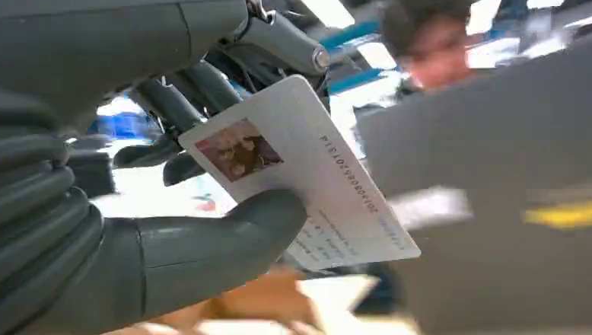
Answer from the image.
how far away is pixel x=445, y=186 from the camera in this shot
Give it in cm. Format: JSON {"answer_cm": 30.2}
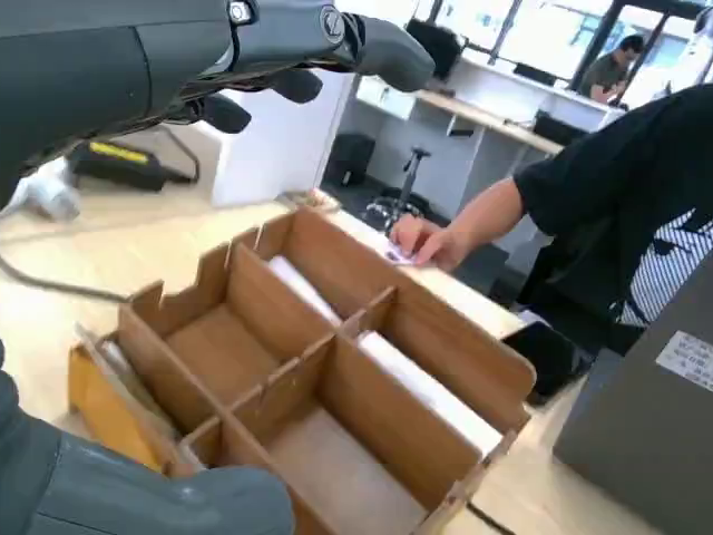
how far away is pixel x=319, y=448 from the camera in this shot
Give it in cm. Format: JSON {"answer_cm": 26.1}
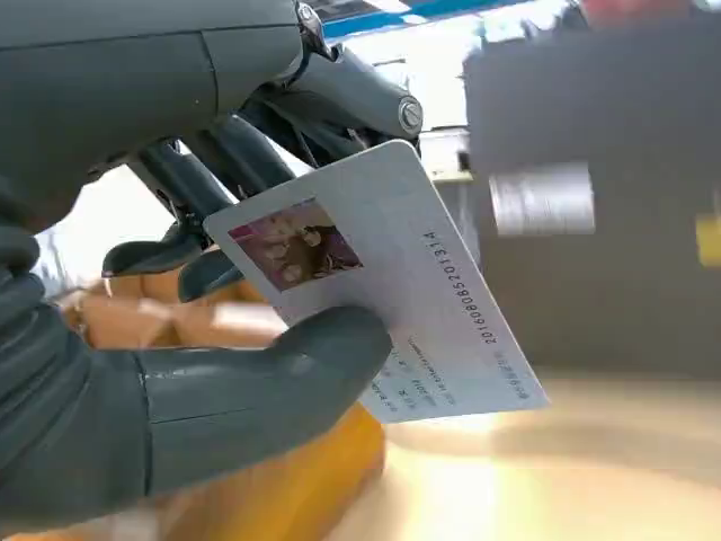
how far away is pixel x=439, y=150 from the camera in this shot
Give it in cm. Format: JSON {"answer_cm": 268.2}
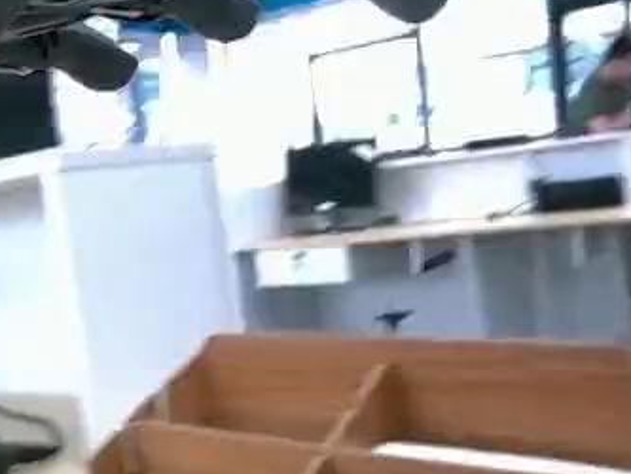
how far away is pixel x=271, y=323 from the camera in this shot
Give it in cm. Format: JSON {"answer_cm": 306.3}
